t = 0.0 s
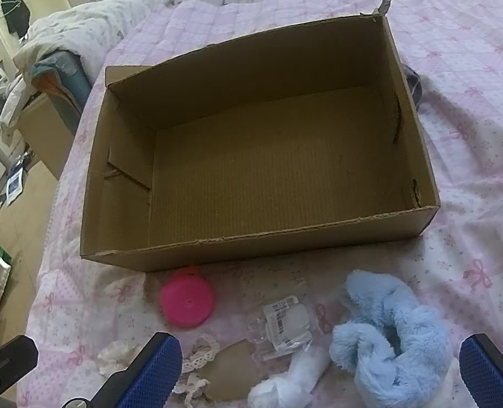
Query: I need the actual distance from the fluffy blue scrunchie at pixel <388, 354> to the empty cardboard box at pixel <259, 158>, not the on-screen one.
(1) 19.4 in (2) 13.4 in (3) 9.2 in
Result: (3) 9.2 in
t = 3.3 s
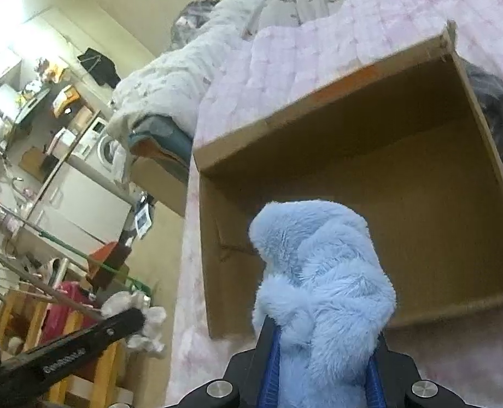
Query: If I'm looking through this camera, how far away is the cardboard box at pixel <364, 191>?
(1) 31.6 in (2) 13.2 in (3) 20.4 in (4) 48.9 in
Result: (2) 13.2 in
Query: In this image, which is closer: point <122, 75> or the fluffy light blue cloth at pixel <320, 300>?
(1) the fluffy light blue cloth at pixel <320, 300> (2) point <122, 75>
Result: (1) the fluffy light blue cloth at pixel <320, 300>
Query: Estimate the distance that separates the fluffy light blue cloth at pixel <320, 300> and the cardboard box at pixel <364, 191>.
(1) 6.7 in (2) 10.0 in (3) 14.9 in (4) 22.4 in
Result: (2) 10.0 in
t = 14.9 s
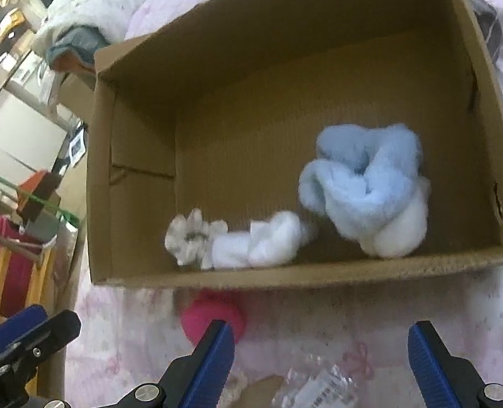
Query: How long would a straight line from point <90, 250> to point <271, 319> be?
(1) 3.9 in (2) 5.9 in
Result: (2) 5.9 in
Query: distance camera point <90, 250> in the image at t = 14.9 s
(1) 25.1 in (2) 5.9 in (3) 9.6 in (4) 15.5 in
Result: (3) 9.6 in
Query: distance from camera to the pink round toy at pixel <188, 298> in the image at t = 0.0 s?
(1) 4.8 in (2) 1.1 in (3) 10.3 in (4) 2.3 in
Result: (3) 10.3 in
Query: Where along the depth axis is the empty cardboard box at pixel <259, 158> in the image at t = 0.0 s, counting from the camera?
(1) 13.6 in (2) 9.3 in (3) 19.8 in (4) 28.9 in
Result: (1) 13.6 in
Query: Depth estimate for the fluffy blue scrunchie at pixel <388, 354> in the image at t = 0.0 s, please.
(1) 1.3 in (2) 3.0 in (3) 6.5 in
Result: (3) 6.5 in
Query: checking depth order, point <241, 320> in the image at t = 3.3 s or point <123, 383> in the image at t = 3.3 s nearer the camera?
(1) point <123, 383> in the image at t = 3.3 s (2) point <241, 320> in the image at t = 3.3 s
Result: (2) point <241, 320> in the image at t = 3.3 s
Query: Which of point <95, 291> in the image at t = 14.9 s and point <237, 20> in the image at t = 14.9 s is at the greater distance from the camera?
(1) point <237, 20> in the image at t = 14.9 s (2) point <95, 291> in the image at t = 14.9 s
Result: (2) point <95, 291> in the image at t = 14.9 s
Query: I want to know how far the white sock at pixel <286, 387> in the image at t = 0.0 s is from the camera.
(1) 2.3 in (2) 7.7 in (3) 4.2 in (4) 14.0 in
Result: (2) 7.7 in
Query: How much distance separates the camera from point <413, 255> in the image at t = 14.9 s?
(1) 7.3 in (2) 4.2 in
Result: (1) 7.3 in
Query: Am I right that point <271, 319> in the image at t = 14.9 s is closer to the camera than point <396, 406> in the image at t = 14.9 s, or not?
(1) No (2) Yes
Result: (1) No
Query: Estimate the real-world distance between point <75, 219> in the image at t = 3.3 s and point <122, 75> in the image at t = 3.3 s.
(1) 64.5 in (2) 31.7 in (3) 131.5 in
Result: (1) 64.5 in
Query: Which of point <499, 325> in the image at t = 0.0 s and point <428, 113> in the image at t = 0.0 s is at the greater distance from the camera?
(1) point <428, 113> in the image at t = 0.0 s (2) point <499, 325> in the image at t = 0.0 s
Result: (1) point <428, 113> in the image at t = 0.0 s
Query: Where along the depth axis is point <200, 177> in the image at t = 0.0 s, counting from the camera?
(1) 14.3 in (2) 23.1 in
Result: (1) 14.3 in
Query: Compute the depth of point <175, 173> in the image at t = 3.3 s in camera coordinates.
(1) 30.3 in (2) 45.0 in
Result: (1) 30.3 in
